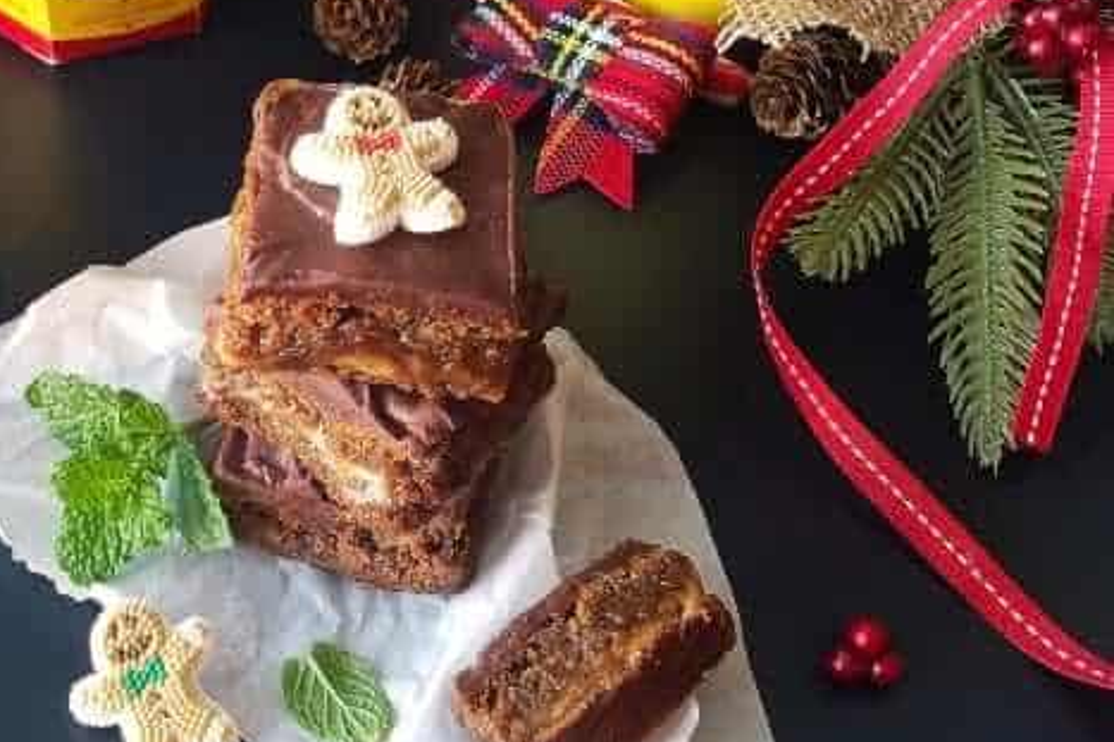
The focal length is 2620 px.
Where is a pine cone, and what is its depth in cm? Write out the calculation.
Location: (809, 82)
Opposite edges: (754, 118), (879, 56)
Span in pixels = sqrt((879 - 754)**2 + (118 - 56)**2) = 140 px
Real span ~ 3.1 cm
Distance = focal length * real span / span in pixels = 2620 * 3.1 / 140 = 58.0 cm
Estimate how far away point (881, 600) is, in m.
0.51
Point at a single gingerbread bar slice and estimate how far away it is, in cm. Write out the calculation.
Location: (375, 433)
Opposite edges: (211, 411), (506, 444)
Span in pixels = sqrt((506 - 211)**2 + (444 - 411)**2) = 297 px
Real span ~ 5.7 cm
Distance = focal length * real span / span in pixels = 2620 * 5.7 / 297 = 50.3 cm
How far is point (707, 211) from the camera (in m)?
0.59
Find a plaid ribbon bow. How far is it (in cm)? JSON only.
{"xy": [571, 53], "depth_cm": 60.1}
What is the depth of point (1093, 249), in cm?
53.6
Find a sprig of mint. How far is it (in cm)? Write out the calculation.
Location: (122, 478)
Opposite edges: (53, 371), (163, 545)
Span in pixels = sqrt((163 - 53)**2 + (545 - 371)**2) = 206 px
Real span ~ 4.0 cm
Distance = focal length * real span / span in pixels = 2620 * 4.0 / 206 = 50.9 cm
